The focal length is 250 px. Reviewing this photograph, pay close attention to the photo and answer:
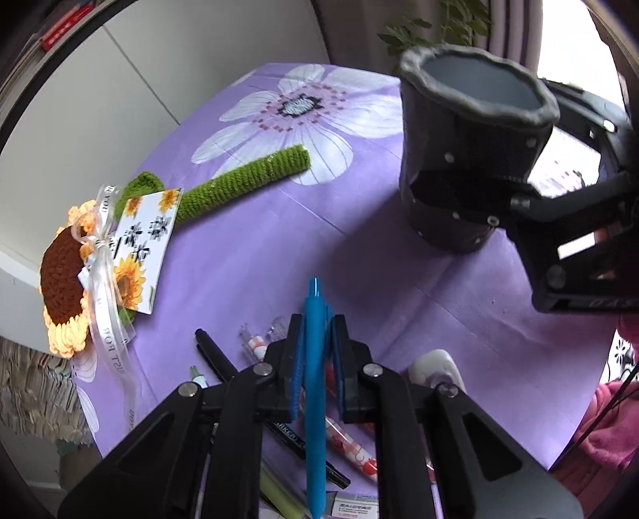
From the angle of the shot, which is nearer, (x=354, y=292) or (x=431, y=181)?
(x=431, y=181)

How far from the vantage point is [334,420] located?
0.113 m

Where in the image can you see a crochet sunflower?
[64, 280]

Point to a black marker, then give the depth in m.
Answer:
(224,363), 0.137 m

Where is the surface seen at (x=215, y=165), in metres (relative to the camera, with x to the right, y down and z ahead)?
(-0.111, -0.100, 0.227)

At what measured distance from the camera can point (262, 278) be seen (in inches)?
6.30

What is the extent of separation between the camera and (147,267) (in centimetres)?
16.0

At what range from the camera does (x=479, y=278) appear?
0.123 meters

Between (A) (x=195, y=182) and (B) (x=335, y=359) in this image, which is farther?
(A) (x=195, y=182)

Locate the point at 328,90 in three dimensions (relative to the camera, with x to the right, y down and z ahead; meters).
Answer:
(0.010, -0.200, 0.238)

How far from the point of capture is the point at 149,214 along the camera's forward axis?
17.9 centimetres

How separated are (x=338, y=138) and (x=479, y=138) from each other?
15.5cm

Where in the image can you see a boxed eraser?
(356, 509)

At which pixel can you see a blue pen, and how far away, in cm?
(314, 359), 10.7 cm

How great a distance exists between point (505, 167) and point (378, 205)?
98 mm

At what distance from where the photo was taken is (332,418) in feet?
0.372

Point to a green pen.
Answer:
(280,495)

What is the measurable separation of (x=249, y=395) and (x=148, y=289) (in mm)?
142

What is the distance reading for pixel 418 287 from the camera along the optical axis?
5.20 inches

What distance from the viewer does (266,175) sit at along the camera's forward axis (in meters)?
0.181

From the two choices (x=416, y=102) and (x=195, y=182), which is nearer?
(x=416, y=102)

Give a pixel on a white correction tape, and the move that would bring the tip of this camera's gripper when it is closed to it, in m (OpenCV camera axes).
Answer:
[437,365], offset (0.057, 0.016, -0.030)

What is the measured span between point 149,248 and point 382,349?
0.619 feet
